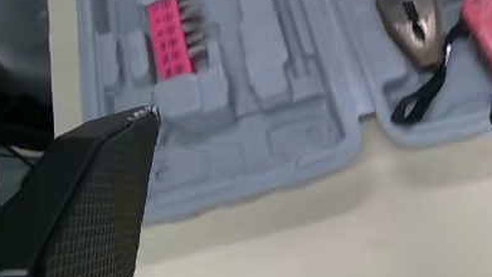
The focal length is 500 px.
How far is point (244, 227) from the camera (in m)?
0.211
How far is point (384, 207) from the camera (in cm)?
20.6
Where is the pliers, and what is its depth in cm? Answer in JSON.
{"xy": [408, 5], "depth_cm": 23.0}
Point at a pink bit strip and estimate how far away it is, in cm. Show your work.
Pixel: (170, 49)
Edges: (152, 42), (184, 34)
Apparent size = √((184 − 152)² + (42 − 34)²) = 33 px
Real size ≈ 1.7 cm
Depth = focal length × real size / apparent size = 500 × 1.7 / 33 = 25.8 cm
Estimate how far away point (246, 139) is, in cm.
22.3
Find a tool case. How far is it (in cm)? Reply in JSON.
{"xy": [302, 62], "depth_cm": 22.9}
